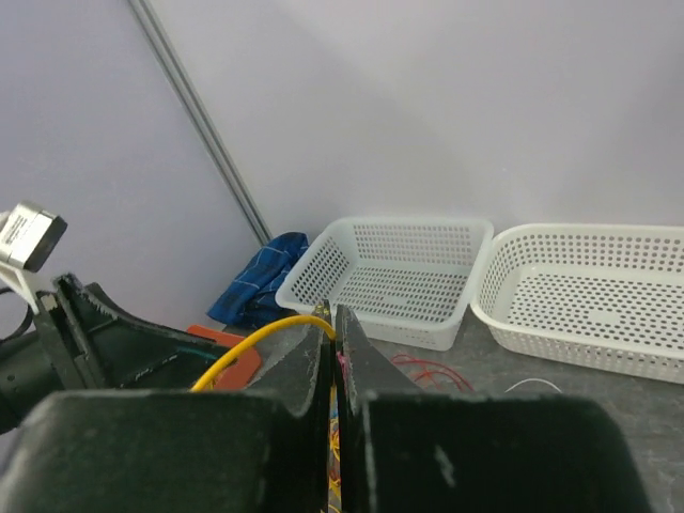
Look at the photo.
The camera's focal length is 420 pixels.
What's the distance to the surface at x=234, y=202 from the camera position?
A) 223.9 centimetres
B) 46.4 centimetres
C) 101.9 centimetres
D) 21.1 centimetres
C
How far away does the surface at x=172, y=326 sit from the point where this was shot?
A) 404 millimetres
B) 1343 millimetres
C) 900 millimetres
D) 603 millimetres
C
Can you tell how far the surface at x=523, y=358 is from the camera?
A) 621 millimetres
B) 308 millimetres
A
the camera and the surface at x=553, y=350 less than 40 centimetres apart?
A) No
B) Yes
A
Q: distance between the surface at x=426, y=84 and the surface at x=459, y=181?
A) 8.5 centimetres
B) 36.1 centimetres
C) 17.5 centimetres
C
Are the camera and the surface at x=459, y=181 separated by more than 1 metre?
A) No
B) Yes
A
